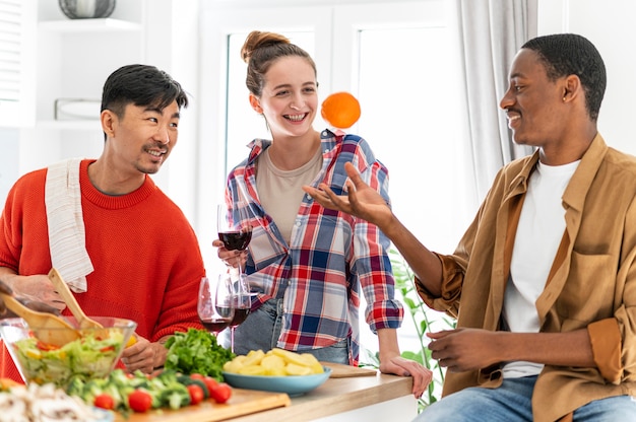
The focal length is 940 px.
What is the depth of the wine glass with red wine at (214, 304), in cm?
226.6
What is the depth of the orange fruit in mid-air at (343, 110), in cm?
362.1
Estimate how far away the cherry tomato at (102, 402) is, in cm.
181.0
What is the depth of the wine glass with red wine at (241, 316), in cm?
228.9
